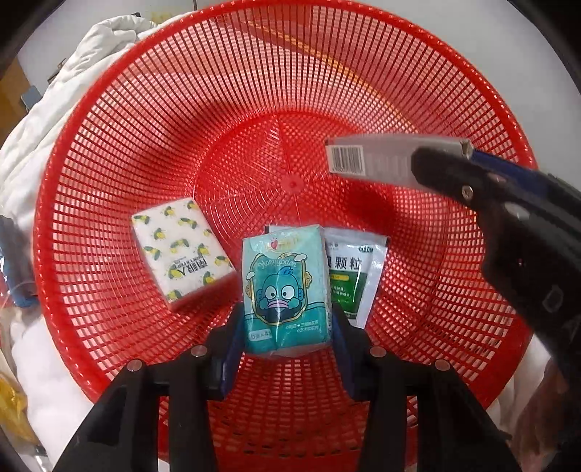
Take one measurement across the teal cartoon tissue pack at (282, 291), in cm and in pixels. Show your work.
Actual size ≈ 4.6 cm
Edges: (242, 294), (331, 289)
Size in the image = √((331 - 242)² + (294 - 289)²) = 89 px
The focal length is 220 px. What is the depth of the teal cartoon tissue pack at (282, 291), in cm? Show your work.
Depth = focal length · actual size / size in the image = 220 · 4.6 / 89 = 11.4 cm
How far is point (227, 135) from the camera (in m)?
0.194
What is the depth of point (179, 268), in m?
0.136
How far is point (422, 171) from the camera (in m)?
0.082
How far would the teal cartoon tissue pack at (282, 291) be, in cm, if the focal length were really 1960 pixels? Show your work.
Depth = focal length · actual size / size in the image = 1960 · 4.6 / 89 = 101.3 cm
